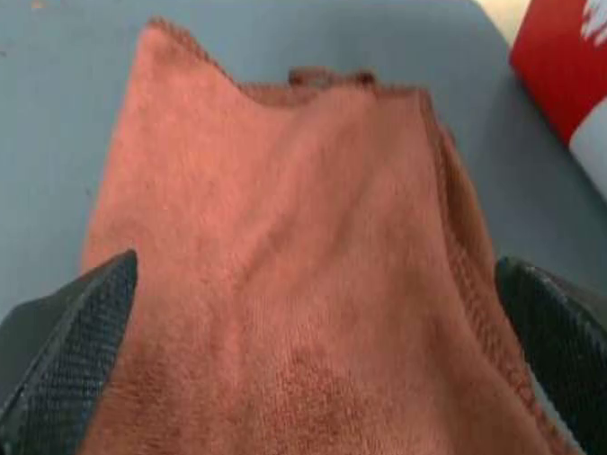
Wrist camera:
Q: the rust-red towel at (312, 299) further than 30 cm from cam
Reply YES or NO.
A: NO.
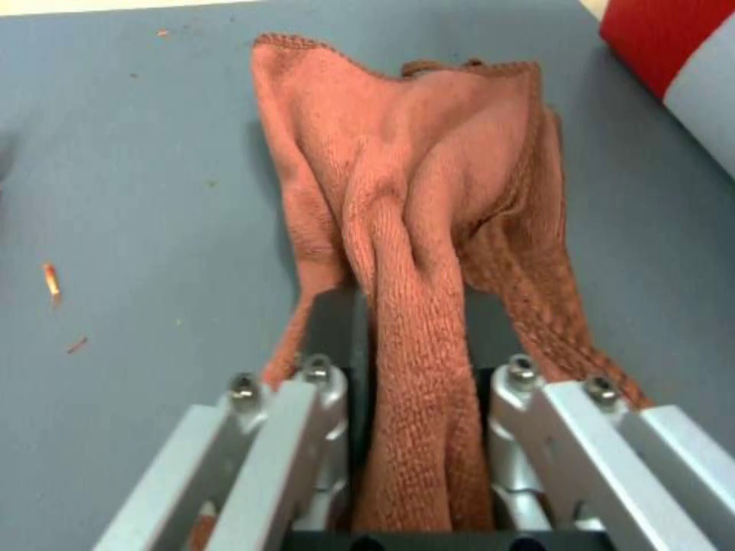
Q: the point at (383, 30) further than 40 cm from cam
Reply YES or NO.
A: NO.
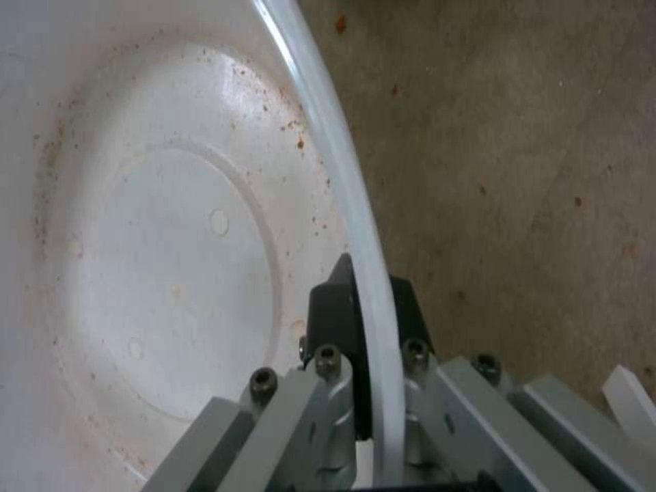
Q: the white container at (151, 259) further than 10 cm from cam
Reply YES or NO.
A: YES.
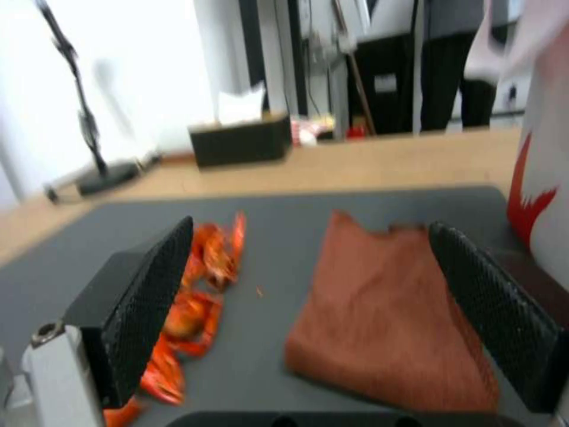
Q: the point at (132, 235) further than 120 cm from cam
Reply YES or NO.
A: NO.
